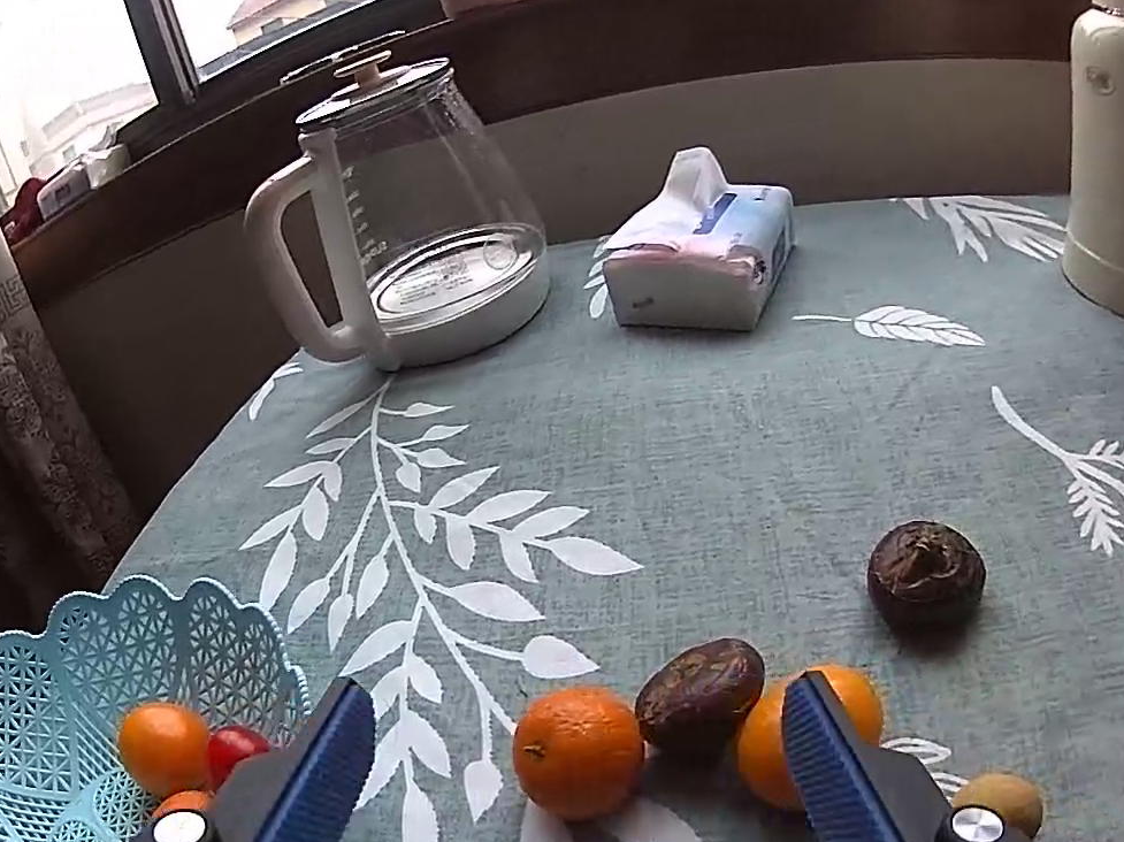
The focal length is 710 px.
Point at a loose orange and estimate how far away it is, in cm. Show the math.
Position in the image: (580, 751)
Edge pixels: (516, 775), (641, 734)
Span in pixels = sqrt((641 - 516)^2 + (775 - 734)^2) = 132 px
Actual span: about 3.8 cm
Distance = focal length * actual span / span in pixels = 710 * 3.8 / 132 = 20.4 cm
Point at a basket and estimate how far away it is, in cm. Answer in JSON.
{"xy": [10, 732], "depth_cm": 23.2}
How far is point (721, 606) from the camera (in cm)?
25.5
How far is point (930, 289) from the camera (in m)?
0.387
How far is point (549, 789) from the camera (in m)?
0.193
